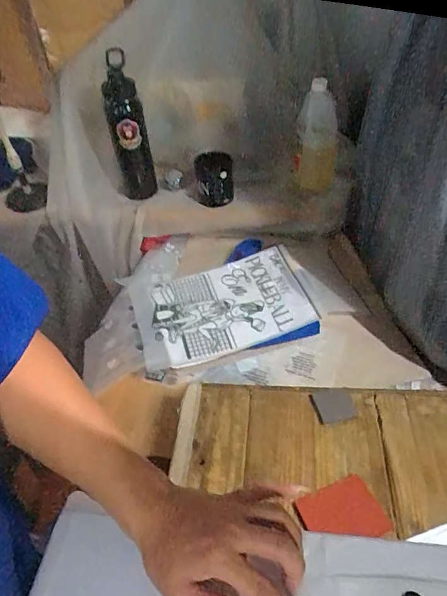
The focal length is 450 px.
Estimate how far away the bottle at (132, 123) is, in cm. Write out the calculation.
Endpoints: (108, 49), (145, 199)
Actual size ≈ 34.1 cm
Size in the image = √((145 − 108)² + (199 − 49)²) = 154 px
Depth = focal length × actual size ÷ size in the image = 450 × 34.1 ÷ 154 = 99.6 cm
